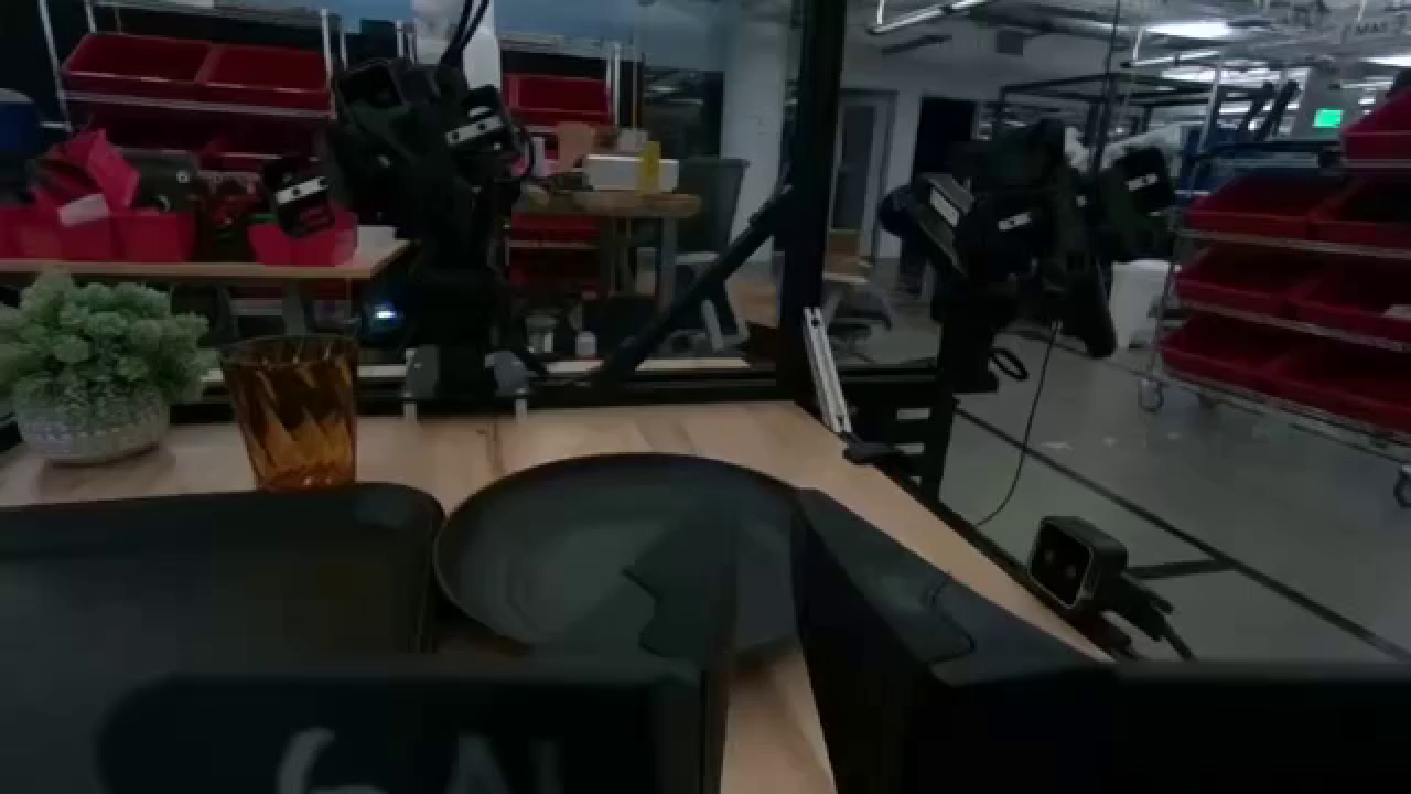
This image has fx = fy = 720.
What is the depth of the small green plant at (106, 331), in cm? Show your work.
Real size ≈ 10.5 cm
Endpoints: (95, 413), (113, 286)
Apparent size = √((113 - 95)² + (413 - 286)²) = 128 px
Depth = focal length · real size / apparent size = 720 · 10.5 / 128 = 59.1 cm
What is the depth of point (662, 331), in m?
0.772
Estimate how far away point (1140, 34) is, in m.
4.452
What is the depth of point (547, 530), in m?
0.494
